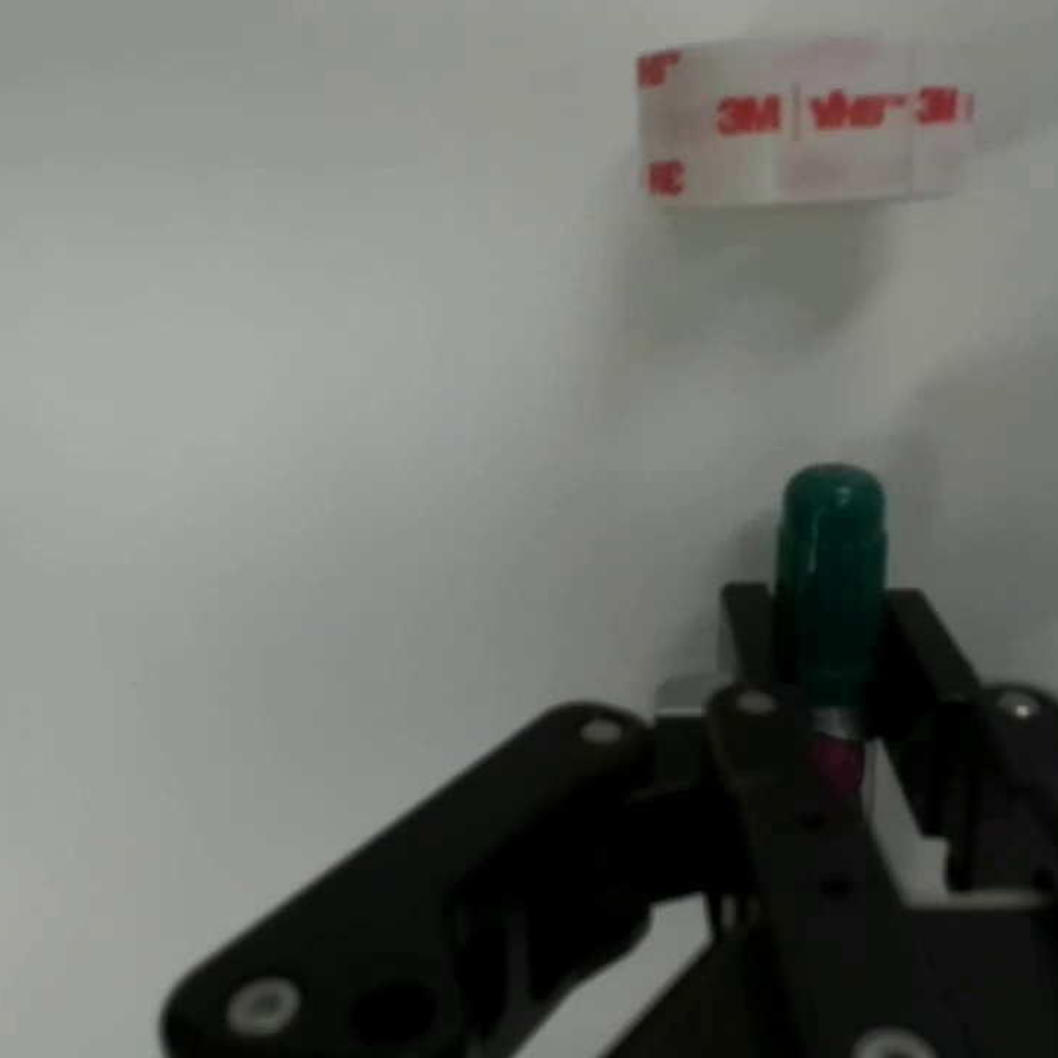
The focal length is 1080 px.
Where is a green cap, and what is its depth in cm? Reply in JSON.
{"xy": [829, 560], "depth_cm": 16.2}
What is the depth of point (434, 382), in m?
0.192
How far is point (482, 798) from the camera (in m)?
0.108
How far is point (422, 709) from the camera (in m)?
0.216
